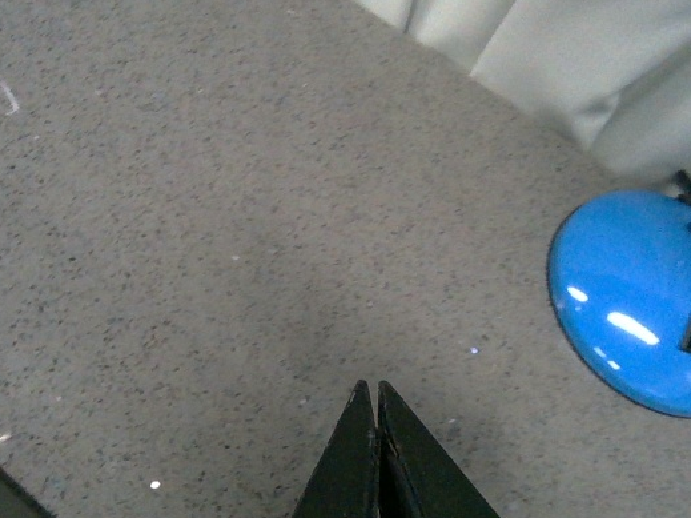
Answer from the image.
* **camera range to the lid at (638, 266):** 292 millimetres
* **point (249, 56) depth (from camera):** 334 millimetres
* **point (257, 460) z distance from camera:** 229 millimetres
* **est. distance point (173, 188) to the lid at (638, 266):** 254 millimetres
* **distance between point (257, 460) and point (249, 56):** 241 millimetres
* **extra camera distance point (553, 236) compared to point (305, 301):** 41 millimetres
* **estimated depth of point (141, 195):** 279 millimetres
* **depth at point (173, 188):** 284 millimetres
